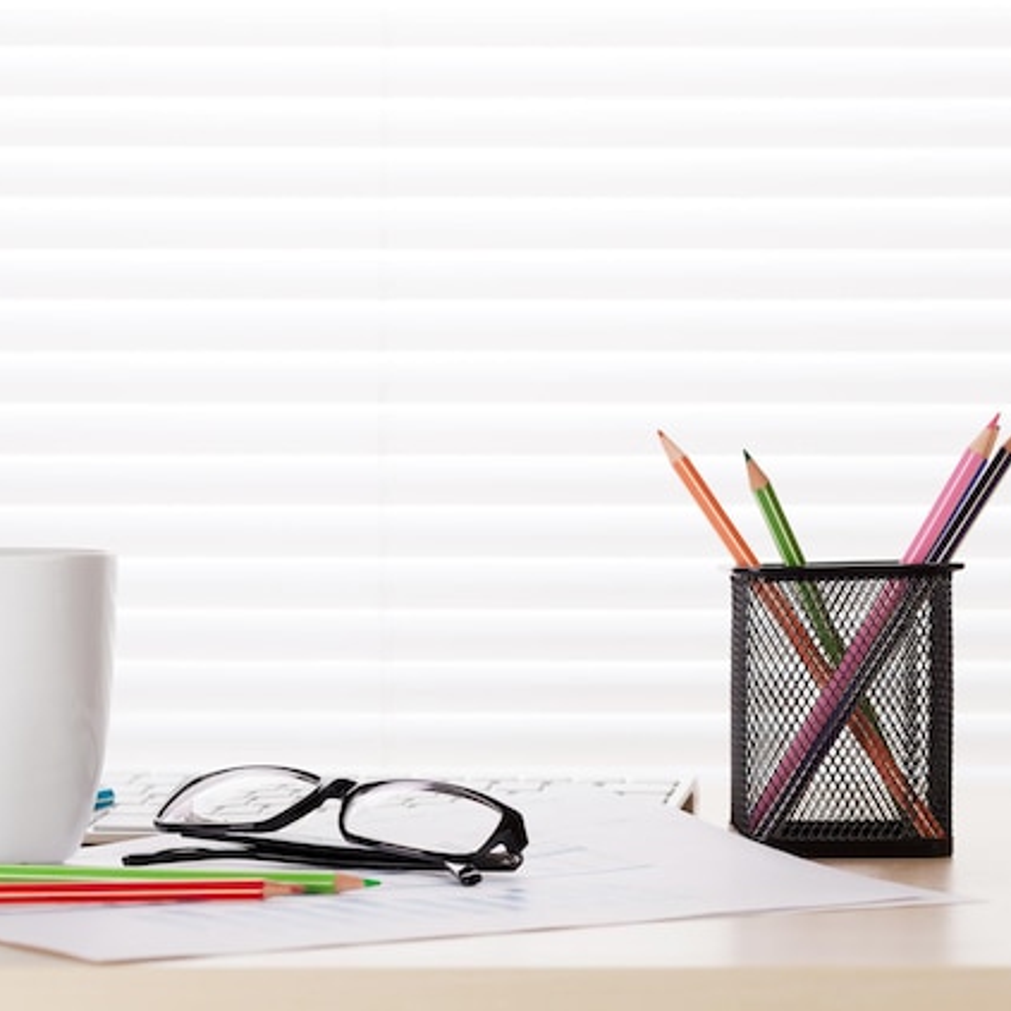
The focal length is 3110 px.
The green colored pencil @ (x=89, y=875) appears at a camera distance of 99 cm.
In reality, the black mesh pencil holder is 8 cm wide.
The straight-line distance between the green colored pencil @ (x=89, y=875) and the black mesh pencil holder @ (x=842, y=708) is 28 cm.
